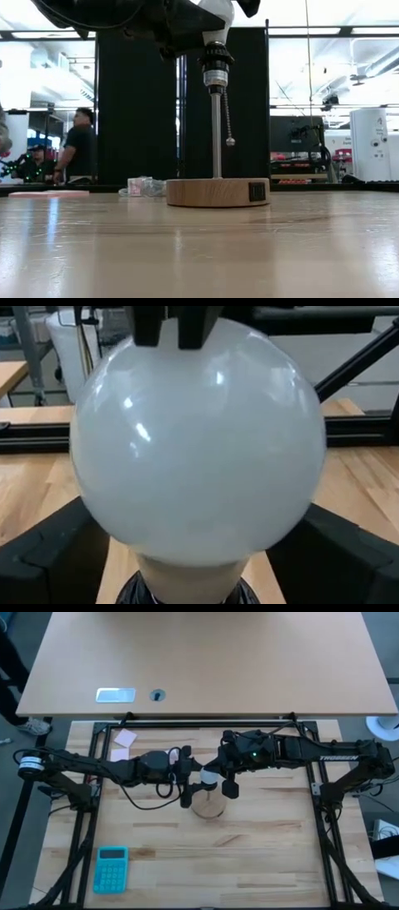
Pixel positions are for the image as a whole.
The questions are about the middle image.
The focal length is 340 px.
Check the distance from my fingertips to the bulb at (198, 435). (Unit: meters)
Around 0.062 m.
